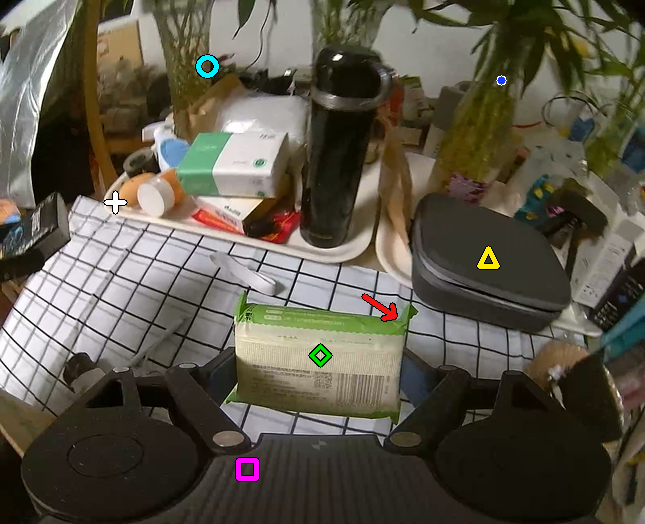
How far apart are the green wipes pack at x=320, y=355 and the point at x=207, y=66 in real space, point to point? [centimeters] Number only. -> 50.8
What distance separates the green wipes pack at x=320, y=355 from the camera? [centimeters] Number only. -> 11.8
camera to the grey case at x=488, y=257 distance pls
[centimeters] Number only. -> 29.3
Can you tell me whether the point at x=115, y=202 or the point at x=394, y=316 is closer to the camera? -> point at x=394, y=316
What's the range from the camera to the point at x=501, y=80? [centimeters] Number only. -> 28.4
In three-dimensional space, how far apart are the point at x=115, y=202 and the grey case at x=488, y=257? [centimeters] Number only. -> 53.4
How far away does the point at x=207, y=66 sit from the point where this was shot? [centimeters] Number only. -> 38.7
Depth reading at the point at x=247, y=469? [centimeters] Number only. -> 4.8
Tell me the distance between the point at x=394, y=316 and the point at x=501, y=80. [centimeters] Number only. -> 35.5
